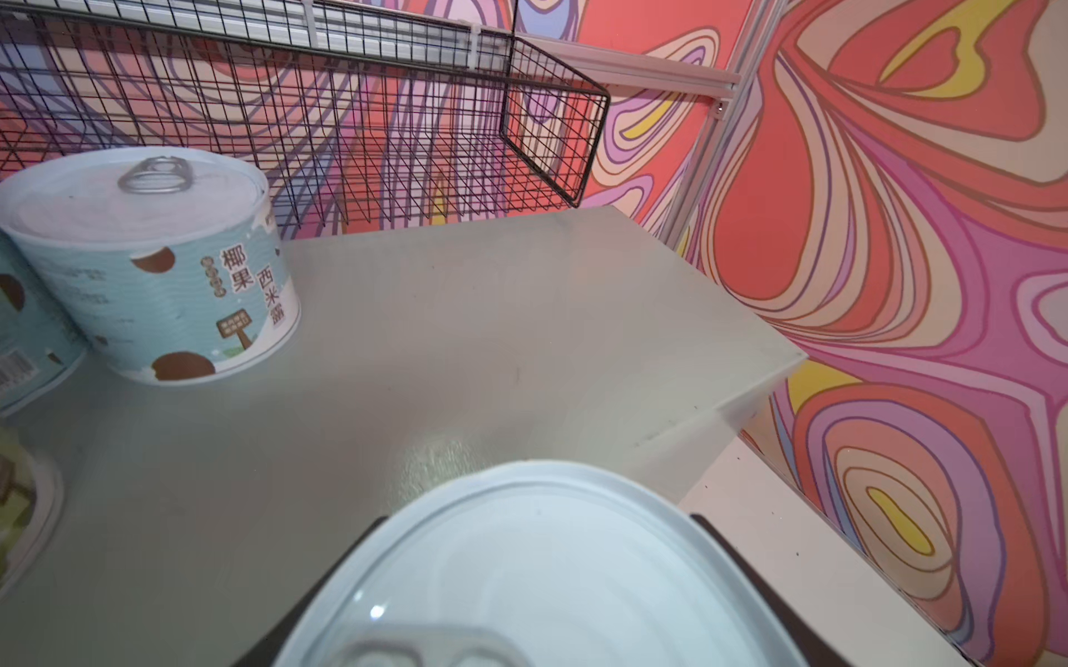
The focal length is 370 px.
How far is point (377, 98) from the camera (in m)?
0.370
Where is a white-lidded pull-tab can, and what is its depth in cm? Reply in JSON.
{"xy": [142, 230], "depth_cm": 12.4}
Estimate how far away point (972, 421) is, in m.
0.453
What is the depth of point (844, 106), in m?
0.491
